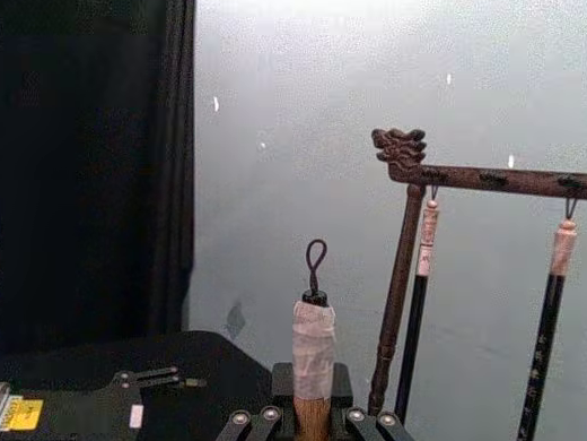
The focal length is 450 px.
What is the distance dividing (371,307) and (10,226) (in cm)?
65.4

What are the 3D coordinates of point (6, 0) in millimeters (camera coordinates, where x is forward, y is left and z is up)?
(746, 481, 368)

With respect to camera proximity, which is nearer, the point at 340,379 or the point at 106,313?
the point at 340,379

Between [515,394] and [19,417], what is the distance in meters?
0.418

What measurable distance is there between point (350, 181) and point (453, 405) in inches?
11.55

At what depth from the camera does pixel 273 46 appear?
73.5 centimetres

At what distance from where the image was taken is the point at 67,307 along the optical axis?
866 mm

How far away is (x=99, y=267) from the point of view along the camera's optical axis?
0.902m

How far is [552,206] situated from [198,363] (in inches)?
22.80

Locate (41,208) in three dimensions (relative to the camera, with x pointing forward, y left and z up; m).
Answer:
(0.816, 0.468, 0.022)

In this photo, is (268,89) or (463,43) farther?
(268,89)

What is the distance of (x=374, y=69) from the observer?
0.559 m

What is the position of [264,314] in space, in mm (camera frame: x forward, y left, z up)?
(754, 49, -161)

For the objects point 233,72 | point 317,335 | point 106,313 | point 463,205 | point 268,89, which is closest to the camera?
point 317,335

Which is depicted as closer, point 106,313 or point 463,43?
point 463,43

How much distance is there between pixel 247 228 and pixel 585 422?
22.21 inches

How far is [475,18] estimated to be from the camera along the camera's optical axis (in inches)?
17.73

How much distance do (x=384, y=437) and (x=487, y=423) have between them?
379 millimetres

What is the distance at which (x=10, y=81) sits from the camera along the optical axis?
0.762 meters

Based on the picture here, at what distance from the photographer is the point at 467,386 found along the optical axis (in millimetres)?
452

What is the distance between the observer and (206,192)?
0.929 m

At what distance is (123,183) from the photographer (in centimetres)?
91.6

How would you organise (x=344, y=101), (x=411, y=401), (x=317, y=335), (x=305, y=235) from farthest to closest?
(x=305, y=235), (x=344, y=101), (x=411, y=401), (x=317, y=335)
